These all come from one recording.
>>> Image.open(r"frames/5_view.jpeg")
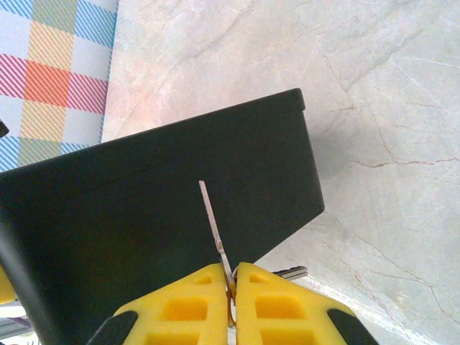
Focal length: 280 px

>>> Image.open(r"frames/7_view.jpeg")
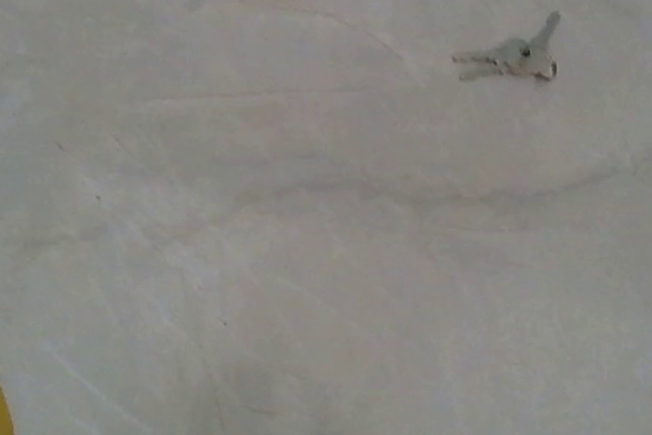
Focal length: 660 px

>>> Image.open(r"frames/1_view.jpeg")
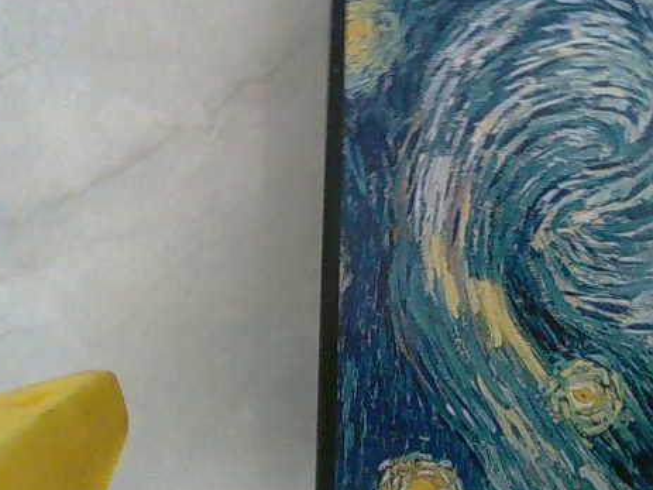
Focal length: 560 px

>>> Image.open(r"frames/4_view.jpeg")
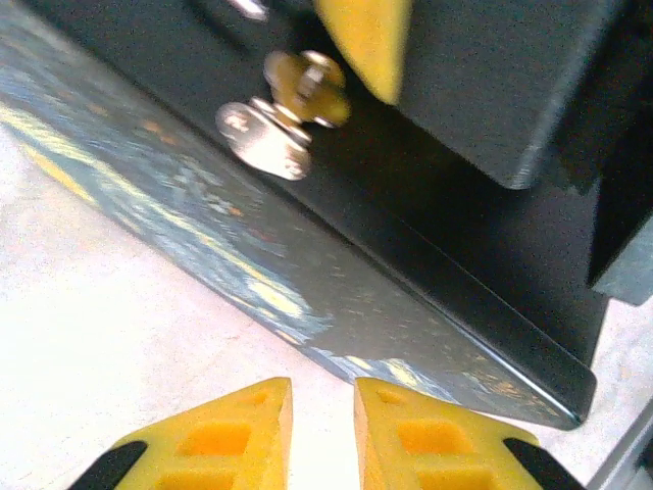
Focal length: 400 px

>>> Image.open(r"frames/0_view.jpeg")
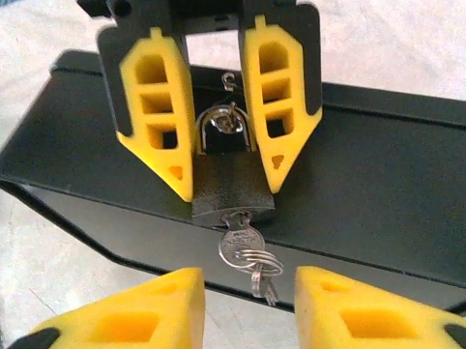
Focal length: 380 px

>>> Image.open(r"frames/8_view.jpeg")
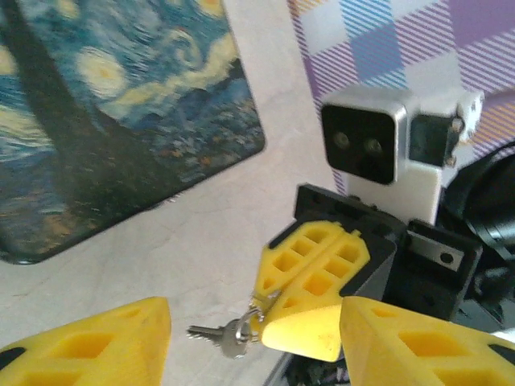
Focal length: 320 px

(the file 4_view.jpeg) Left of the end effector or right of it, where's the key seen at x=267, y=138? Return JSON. {"result": "left"}
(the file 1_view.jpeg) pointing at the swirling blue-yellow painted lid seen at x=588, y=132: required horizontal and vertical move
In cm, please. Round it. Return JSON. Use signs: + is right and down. {"right_cm": 3, "down_cm": -4}
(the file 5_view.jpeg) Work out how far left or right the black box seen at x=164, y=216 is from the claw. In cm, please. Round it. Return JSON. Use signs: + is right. {"right_cm": -3}
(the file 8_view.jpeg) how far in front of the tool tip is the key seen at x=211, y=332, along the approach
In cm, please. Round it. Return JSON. {"result_cm": 3}
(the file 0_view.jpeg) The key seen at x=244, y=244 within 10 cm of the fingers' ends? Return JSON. {"result": true}
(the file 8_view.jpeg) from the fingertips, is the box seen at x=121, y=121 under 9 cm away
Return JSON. {"result": false}
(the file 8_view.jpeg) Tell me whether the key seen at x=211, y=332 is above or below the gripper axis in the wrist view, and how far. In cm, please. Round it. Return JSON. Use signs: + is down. {"down_cm": 5}
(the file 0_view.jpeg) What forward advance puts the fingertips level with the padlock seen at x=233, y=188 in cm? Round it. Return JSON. {"result_cm": 6}
